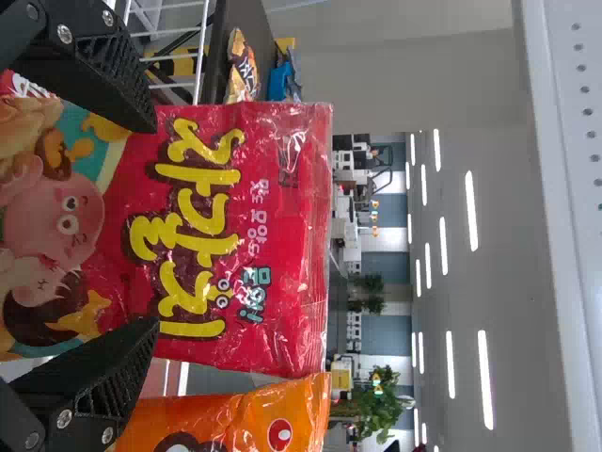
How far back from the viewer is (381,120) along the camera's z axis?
2.189 metres

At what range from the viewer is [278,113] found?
9.20 inches

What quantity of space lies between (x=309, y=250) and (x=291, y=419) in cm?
9.1

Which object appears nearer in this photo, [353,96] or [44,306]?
[44,306]

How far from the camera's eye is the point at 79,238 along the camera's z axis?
7.36 inches

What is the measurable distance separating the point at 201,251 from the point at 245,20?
125.2 cm

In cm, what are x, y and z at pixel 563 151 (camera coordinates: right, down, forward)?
(16.6, -4.7, 23.5)

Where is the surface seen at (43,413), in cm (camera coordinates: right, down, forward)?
(-6.2, 4.5, 8.8)

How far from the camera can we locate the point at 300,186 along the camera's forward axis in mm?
221

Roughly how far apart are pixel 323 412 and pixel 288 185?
0.435ft

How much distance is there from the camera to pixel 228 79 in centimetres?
101.5

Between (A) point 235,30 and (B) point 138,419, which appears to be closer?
(B) point 138,419

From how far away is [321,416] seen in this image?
0.682 feet

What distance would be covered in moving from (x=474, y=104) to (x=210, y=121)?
211.3cm

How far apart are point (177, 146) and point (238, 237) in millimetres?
60

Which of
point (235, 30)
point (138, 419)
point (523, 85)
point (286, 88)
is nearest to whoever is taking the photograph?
point (138, 419)

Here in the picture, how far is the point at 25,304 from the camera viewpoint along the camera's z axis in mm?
187

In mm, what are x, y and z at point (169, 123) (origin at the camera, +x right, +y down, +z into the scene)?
(-76, -56, 208)

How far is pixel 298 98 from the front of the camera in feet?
5.260

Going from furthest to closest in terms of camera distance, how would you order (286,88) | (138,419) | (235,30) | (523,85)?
1. (286,88)
2. (235,30)
3. (523,85)
4. (138,419)

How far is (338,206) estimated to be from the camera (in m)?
7.671

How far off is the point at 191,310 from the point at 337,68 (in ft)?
6.100
